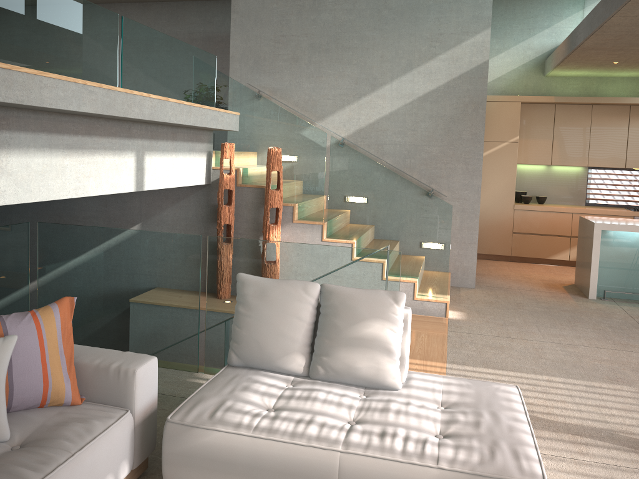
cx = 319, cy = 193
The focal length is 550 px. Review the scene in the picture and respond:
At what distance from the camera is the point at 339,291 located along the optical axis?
117 inches

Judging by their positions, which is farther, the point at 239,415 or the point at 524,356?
the point at 524,356

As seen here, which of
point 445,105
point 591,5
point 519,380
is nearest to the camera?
point 519,380

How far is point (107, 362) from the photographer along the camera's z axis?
2.55 meters

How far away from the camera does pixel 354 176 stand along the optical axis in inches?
224

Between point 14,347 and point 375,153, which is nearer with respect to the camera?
point 14,347

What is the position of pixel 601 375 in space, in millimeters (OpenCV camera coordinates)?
(2114, 1367, 4129)

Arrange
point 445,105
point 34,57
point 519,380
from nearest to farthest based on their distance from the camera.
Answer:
point 34,57, point 519,380, point 445,105

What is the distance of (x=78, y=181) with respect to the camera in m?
3.85

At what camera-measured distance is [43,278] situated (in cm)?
415

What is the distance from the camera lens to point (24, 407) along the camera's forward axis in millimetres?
2382

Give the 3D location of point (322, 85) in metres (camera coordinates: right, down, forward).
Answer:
(0.04, -1.38, 7.05)

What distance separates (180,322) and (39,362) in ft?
5.02

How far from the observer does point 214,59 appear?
5.66 m

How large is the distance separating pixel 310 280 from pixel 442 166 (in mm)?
3602

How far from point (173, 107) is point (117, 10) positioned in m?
7.29

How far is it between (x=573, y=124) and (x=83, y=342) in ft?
24.5

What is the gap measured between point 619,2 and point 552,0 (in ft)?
14.3

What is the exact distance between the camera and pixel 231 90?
595cm

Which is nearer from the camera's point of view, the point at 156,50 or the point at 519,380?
the point at 519,380

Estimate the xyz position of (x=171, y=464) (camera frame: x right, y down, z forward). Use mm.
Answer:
(-640, 1179, 2391)

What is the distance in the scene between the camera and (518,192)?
8.88 metres

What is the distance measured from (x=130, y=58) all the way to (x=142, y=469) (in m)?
2.90
